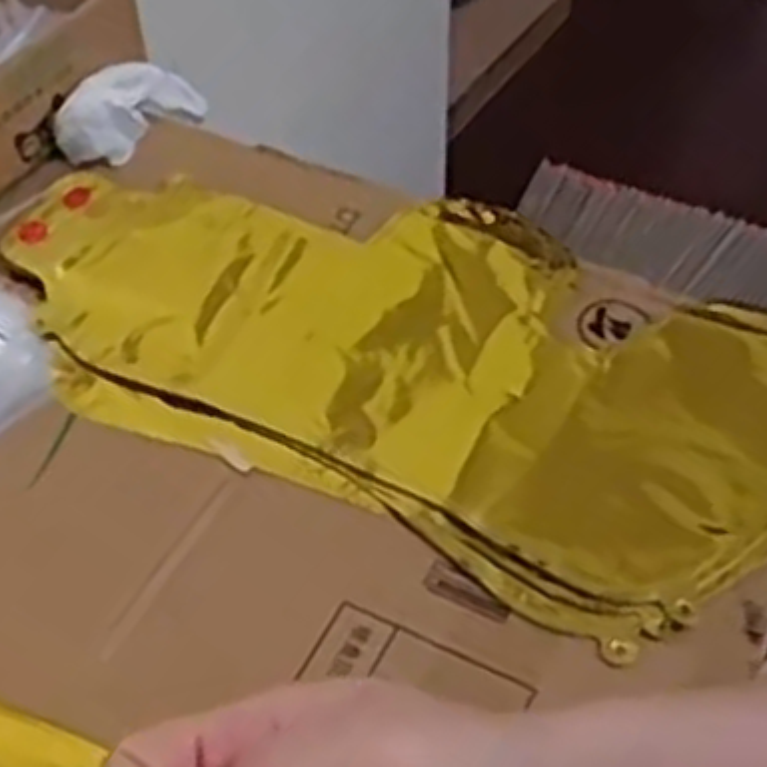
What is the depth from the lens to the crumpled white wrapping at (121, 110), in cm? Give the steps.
Edge pixels: (58, 148), (183, 78)
Actual size parallel to the image plane ≈ 8.1 cm
Size in the image = sqrt((183 - 58)^2 + (148 - 78)^2) = 143 px
Focal length ≈ 1350 px
Depth = focal length * actual size / size in the image = 1350 * 8.1 / 143 = 76.5 cm
